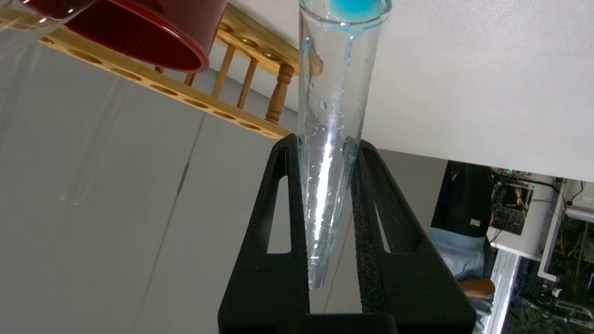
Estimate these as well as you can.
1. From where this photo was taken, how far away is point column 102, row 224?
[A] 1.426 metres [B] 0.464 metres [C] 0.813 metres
B
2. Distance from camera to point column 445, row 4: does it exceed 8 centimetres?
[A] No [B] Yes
B
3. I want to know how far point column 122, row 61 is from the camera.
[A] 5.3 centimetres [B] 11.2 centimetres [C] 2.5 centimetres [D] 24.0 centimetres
D
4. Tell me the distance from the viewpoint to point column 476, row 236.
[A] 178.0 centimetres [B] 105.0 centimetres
A
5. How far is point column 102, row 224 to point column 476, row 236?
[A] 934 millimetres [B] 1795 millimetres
B
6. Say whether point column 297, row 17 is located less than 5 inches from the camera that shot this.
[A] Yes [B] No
B
